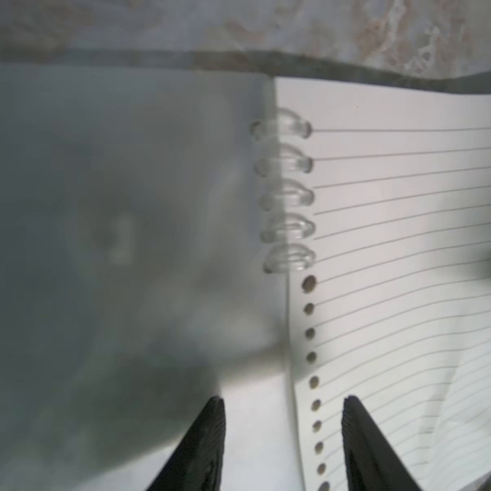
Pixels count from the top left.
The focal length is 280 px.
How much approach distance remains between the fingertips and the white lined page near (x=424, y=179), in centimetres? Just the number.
5.9
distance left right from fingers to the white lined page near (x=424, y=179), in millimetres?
right by 63
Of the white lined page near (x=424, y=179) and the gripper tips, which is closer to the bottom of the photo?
the gripper tips
